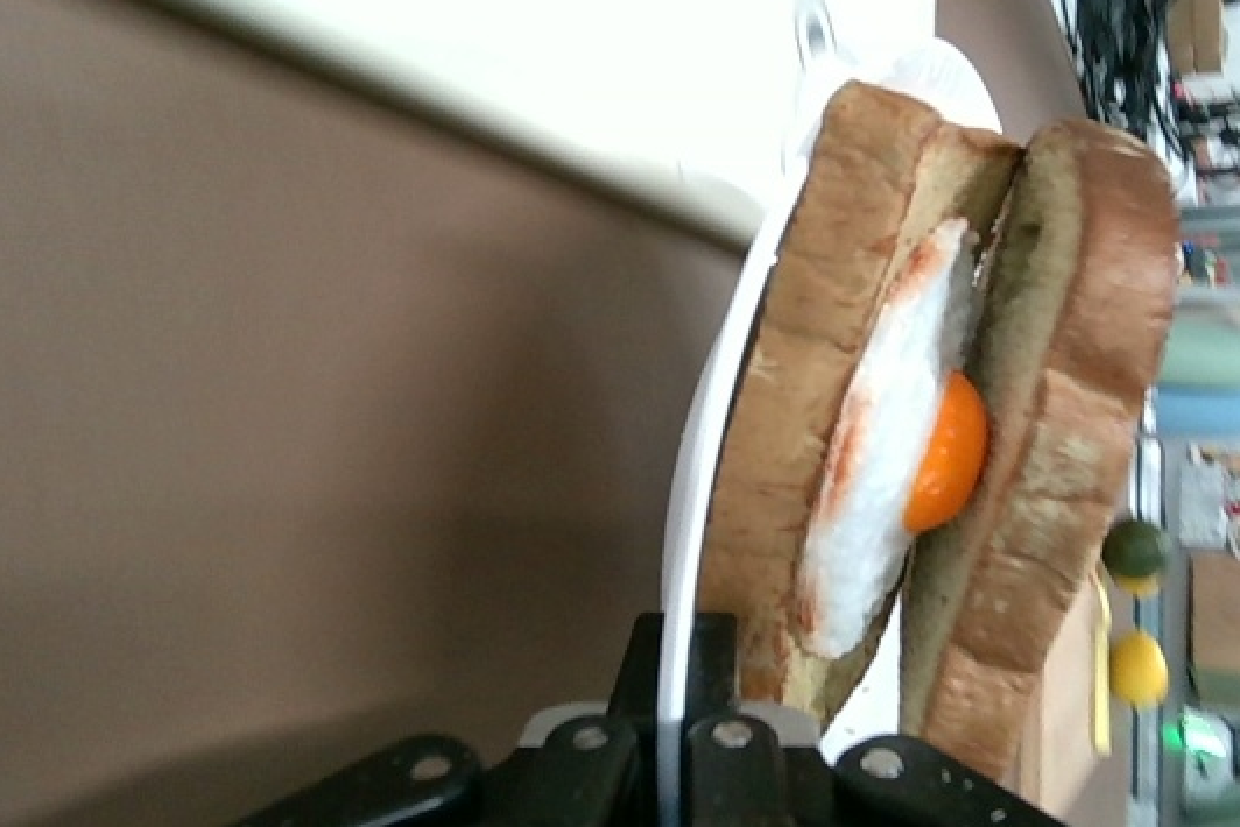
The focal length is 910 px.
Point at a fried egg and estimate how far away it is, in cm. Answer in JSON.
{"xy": [945, 455], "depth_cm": 17.0}
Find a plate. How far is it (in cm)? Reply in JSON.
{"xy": [693, 455], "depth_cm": 14.8}
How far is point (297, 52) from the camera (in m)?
0.155
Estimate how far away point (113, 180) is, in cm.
13.1
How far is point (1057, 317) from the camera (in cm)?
15.7
